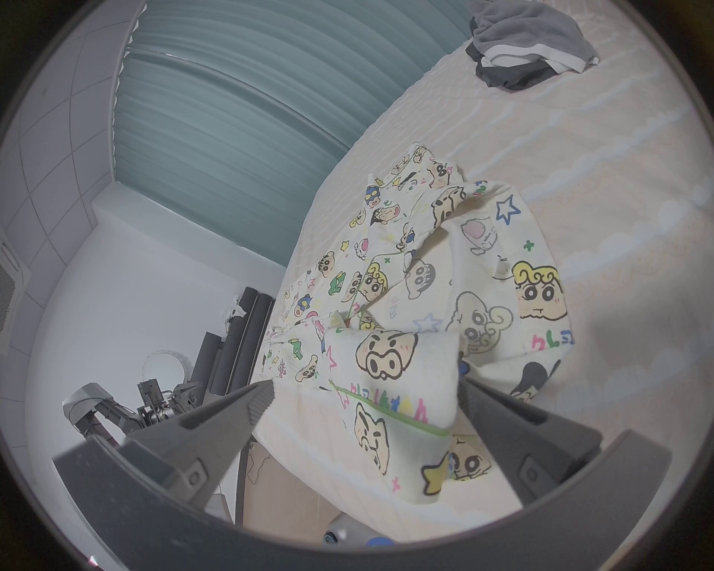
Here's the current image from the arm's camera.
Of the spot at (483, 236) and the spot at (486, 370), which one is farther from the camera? the spot at (483, 236)
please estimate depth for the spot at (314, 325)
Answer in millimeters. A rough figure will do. approx. 318 millimeters
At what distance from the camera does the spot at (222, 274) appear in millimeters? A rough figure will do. approx. 1913 millimeters
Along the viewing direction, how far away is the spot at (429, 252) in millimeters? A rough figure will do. approx. 196 millimeters
